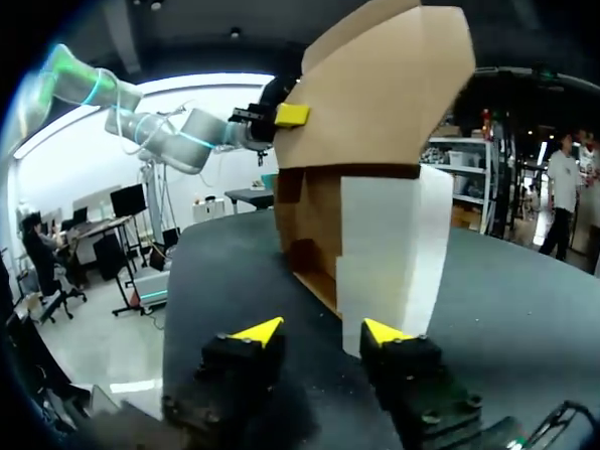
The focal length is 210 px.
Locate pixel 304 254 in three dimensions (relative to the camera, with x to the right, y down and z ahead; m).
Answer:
(0.006, 0.041, 0.297)

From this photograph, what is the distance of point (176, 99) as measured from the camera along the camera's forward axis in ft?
7.782

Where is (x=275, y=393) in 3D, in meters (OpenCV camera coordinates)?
(-0.021, 0.116, 0.113)

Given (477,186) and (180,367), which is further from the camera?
(477,186)

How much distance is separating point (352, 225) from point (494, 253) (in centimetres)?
41.4

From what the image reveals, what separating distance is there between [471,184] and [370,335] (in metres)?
2.816

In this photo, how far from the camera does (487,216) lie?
1.809 m

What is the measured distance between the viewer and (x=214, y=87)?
8.545 ft

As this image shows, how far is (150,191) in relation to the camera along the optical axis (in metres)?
1.408

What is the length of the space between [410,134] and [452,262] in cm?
30.7

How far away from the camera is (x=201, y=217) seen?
261.2 cm

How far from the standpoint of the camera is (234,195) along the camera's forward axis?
1.907 meters

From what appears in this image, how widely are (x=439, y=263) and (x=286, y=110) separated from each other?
210 millimetres

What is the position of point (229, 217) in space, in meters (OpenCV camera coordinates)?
(-0.254, -0.027, 0.726)

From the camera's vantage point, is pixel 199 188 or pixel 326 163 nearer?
pixel 326 163

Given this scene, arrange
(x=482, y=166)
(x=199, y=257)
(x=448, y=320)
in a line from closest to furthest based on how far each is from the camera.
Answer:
1. (x=448, y=320)
2. (x=199, y=257)
3. (x=482, y=166)

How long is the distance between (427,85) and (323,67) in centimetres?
15.1

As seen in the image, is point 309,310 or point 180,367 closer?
point 180,367

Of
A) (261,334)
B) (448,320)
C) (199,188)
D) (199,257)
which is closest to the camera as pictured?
(261,334)

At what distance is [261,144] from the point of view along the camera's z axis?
369mm

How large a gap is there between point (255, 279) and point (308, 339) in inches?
5.51

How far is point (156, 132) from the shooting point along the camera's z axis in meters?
0.390

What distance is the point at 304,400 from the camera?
4.18 inches
